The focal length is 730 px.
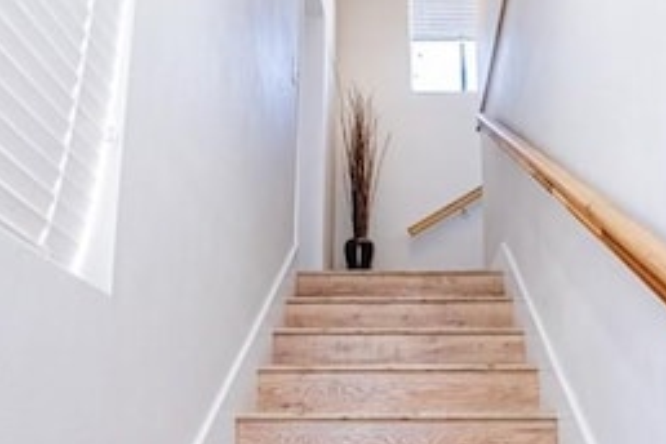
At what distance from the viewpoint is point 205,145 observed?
1975 mm

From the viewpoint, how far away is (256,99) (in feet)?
8.90

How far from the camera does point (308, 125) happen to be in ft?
14.4

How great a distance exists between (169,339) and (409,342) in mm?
1095

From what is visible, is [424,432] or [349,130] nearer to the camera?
[424,432]

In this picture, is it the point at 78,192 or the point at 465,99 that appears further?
the point at 465,99

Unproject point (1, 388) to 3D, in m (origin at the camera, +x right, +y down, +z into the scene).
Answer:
(-0.42, 0.22, 0.95)

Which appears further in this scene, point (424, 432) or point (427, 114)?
point (427, 114)

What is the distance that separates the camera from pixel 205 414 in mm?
1803

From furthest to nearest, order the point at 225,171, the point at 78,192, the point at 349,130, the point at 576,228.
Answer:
the point at 349,130 → the point at 225,171 → the point at 576,228 → the point at 78,192

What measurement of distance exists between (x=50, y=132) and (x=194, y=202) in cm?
68

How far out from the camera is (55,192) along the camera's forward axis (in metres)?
1.20

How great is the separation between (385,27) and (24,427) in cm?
508

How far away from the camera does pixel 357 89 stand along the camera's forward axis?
557 cm

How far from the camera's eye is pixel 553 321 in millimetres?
2030

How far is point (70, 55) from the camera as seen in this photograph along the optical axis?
127 centimetres

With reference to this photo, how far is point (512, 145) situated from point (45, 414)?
1.66m

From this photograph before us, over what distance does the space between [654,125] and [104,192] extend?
3.21ft

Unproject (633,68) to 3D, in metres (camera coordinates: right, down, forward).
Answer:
(0.59, -0.29, 1.42)

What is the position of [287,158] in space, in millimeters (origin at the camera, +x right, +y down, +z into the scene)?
(-189, -268, 3411)

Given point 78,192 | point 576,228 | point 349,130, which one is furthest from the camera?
point 349,130

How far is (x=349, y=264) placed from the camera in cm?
493

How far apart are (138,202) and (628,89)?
0.99 metres
